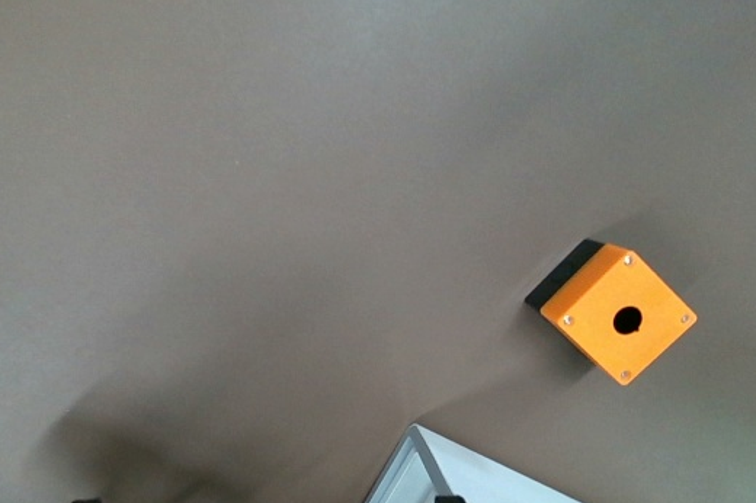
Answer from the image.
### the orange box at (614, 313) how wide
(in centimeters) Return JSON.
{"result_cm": 9.9}

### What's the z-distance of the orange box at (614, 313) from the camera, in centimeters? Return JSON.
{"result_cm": 40.1}

